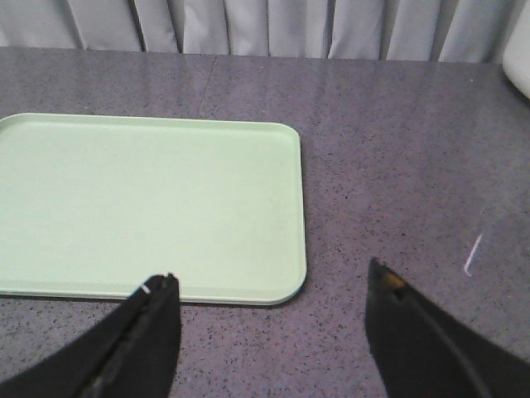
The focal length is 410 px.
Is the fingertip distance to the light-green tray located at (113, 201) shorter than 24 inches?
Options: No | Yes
Yes

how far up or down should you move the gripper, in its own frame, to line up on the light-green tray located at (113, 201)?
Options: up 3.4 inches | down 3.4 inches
down 3.4 inches

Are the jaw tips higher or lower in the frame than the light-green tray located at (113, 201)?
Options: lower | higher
lower

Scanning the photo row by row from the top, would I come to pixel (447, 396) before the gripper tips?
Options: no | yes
no

